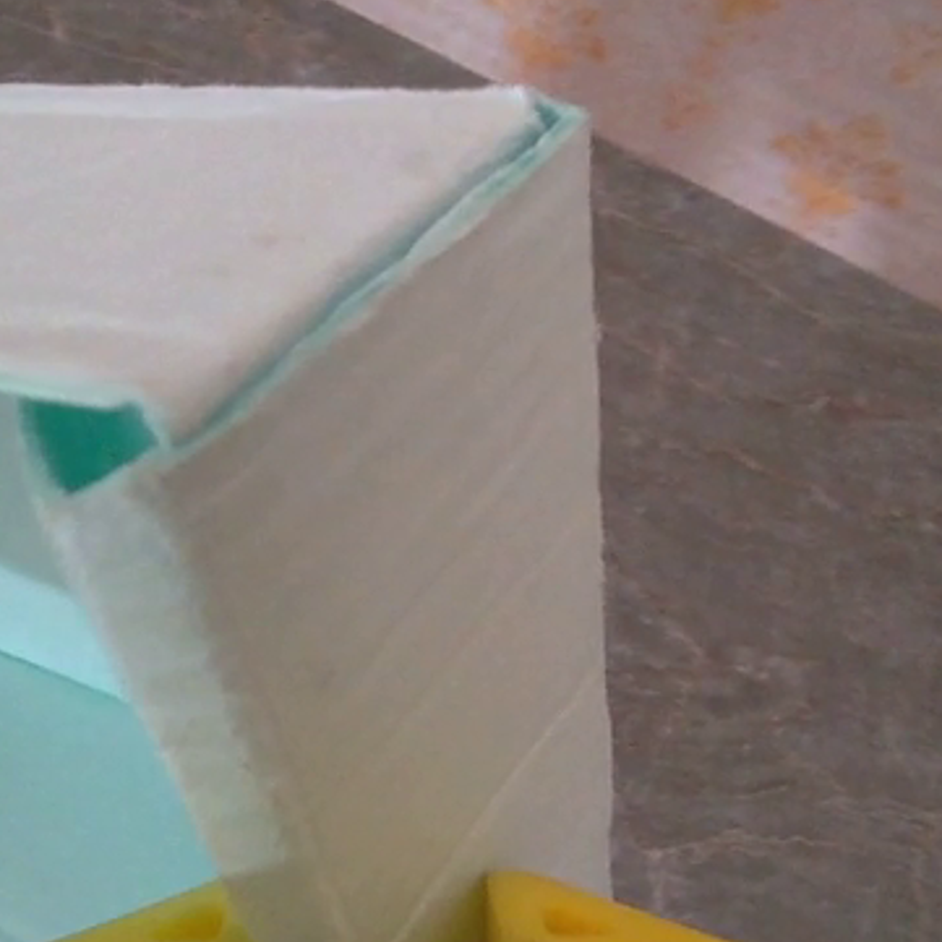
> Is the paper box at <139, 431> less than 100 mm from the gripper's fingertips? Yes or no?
Yes.
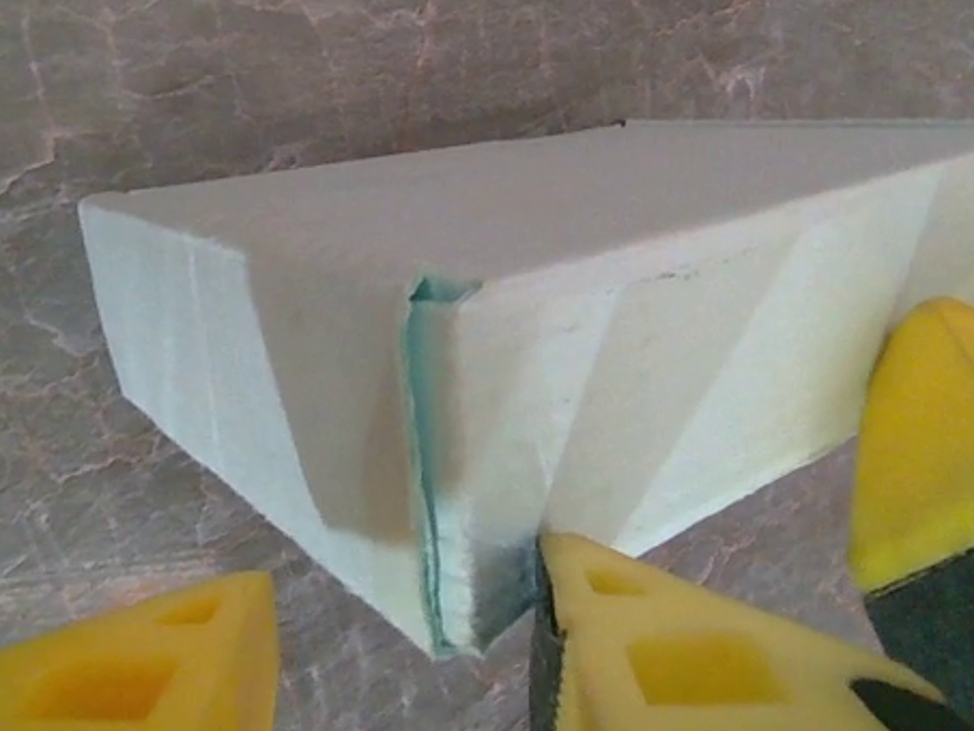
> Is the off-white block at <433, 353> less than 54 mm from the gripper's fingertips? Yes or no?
Yes.
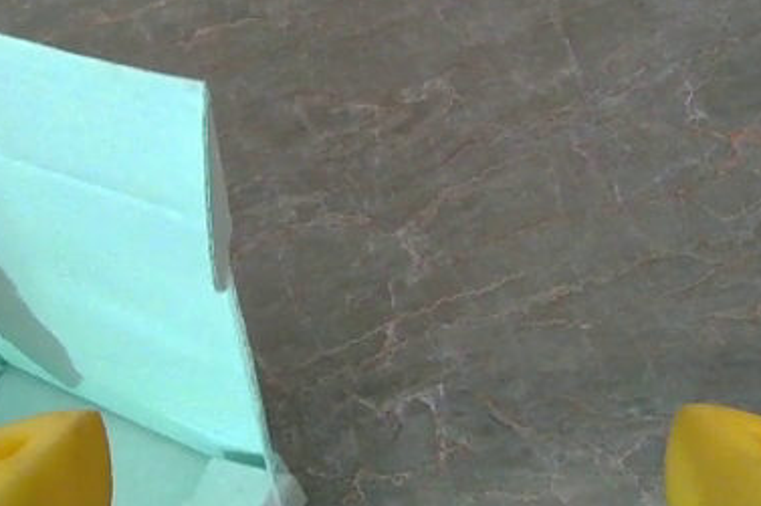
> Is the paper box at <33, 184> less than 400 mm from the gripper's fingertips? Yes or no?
Yes.
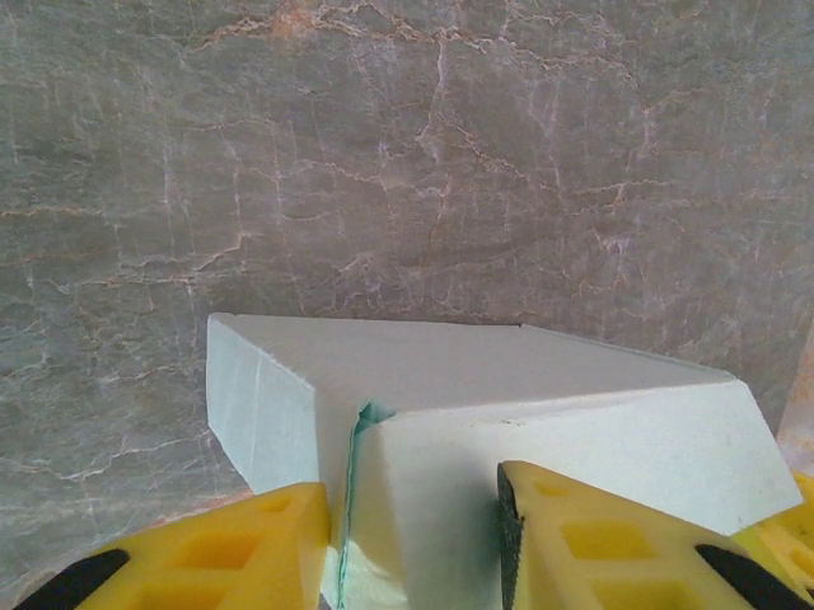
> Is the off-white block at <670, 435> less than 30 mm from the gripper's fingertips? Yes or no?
No.
